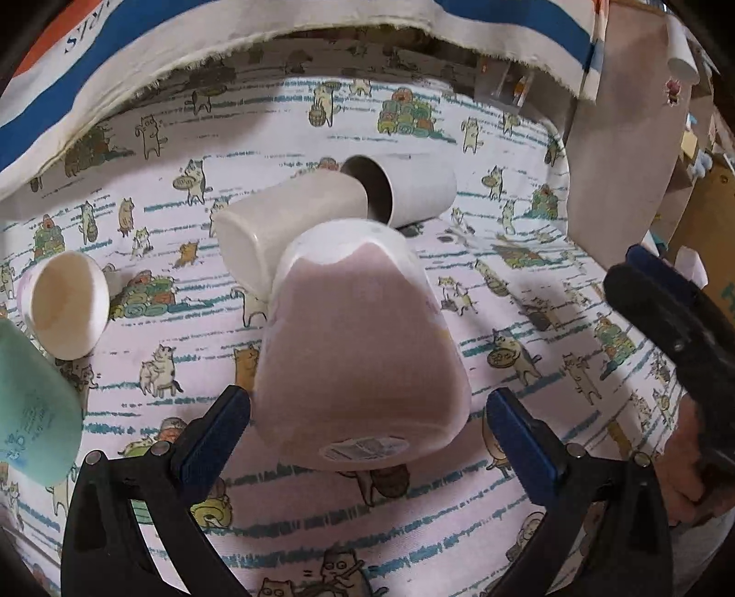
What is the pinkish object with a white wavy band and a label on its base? It looks like a cup or mug, with its labelled base facing the camera.
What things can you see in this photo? There are several cups or mugs, a cloth printed with cartoon cats, a striped cloth, a gripper's fingers, and part of a hand.
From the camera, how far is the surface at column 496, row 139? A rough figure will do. 316 mm
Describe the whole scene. A wide-angle camera looks past two dark gripper fingers at several cups lying or standing on a cloth printed with cartoon cats. A striped cloth hangs across the top of the view. On the right, a hand is near a dark device, with some clutter and cardboard behind it.
